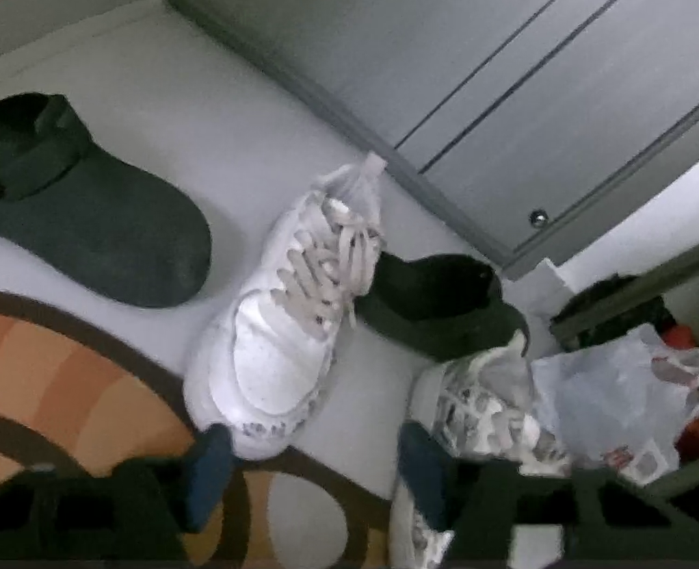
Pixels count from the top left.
the dark grey clog at (47,194) camera distance: 27.5 centimetres
the grey door at (457,3) z distance from camera: 60.5 centimetres
the point at (49,86) distance to camera: 40.8 centimetres
the point at (547,74) camera distance: 63.9 centimetres
farther target (the point at (347,504), the point at (420,283)): The point at (420,283)
straight-line distance the dark grey clog at (47,194) to the grey door at (457,3): 57.6 centimetres
the point at (658,456) camera depth: 53.9 centimetres
